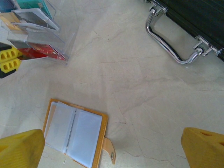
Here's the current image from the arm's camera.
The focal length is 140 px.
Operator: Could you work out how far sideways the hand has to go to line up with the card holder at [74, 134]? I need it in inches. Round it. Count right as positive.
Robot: -3
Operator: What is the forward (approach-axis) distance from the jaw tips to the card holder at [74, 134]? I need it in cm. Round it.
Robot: 13
